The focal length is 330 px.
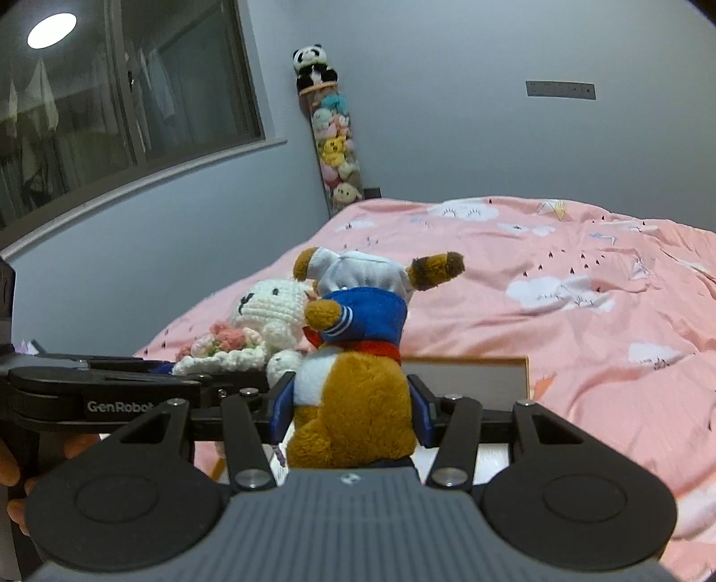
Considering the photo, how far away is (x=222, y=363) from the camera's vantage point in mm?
170

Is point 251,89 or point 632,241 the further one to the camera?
point 251,89

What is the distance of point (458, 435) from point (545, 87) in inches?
83.21

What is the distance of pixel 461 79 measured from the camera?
161.6 centimetres

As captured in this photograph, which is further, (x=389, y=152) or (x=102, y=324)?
(x=389, y=152)

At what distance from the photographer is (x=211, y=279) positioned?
1.61m

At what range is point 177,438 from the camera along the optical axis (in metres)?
0.07

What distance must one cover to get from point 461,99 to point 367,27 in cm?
81.0

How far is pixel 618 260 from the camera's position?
0.60 m

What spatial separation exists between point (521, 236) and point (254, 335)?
2.563ft

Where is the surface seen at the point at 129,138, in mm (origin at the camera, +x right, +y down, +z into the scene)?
(-1089, -793, 1211)

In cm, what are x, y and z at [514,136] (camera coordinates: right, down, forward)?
(94.8, -97.7, 165.2)

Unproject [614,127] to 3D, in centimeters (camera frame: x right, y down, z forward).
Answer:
(148.8, -99.6, 128.7)

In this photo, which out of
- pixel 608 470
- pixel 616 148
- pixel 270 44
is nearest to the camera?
pixel 608 470

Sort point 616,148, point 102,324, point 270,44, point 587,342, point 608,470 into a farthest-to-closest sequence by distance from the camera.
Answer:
point 270,44 > point 616,148 > point 102,324 > point 587,342 > point 608,470

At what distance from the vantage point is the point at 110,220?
109.5cm

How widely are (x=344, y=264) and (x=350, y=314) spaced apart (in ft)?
0.09

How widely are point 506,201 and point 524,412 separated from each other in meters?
1.16

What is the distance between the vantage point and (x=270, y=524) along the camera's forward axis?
0.04 metres

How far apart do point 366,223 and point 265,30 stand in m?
1.67

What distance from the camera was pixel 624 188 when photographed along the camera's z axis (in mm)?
1425

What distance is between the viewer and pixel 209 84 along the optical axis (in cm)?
153.4

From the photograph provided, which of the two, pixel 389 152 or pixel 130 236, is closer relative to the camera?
pixel 130 236
